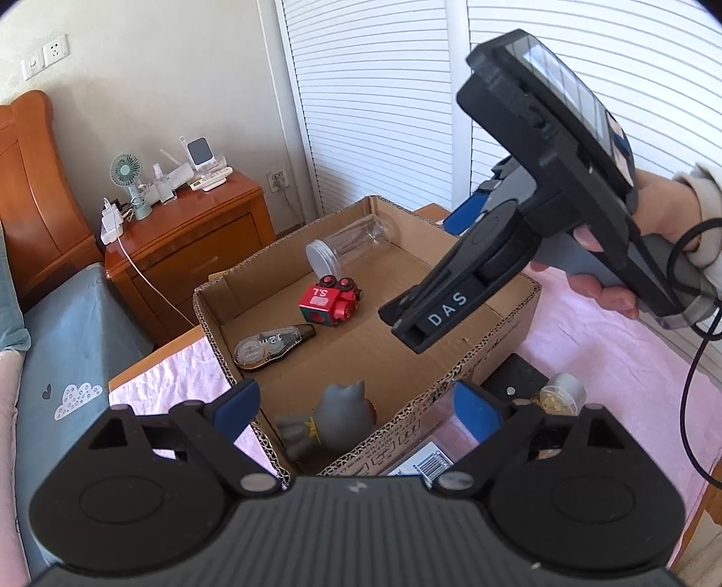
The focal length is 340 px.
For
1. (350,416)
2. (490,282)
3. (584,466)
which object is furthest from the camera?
(350,416)

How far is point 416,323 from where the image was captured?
0.524ft

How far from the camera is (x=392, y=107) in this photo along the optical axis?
75.2 cm

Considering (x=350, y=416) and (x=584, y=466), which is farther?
(x=350, y=416)

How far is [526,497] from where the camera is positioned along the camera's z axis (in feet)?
0.164

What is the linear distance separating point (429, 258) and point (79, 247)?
950 millimetres

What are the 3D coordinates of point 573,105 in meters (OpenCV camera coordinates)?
(0.075, -0.068, 0.082)

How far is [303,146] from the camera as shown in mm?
1231

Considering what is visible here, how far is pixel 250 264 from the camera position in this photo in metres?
0.359

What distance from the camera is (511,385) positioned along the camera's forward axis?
27.4 cm

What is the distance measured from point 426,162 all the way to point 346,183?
42.5 centimetres

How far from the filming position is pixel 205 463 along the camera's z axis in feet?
0.217

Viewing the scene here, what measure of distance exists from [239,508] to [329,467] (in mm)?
148

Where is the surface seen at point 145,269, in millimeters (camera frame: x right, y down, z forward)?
(-535, -85, 736)

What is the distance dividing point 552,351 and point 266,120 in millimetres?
1225

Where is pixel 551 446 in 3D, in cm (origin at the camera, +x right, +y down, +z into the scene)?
(5.7, 4.2, 7.9)

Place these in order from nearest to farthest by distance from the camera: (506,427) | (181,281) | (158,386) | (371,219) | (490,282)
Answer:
(506,427)
(490,282)
(158,386)
(371,219)
(181,281)

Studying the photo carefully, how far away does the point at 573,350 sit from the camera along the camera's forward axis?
0.962 ft

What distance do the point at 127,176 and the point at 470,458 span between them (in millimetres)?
1057

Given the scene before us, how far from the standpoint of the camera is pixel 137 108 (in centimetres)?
79.1

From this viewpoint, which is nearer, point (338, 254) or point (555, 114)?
point (555, 114)

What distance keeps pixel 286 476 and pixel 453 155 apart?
67.4 cm
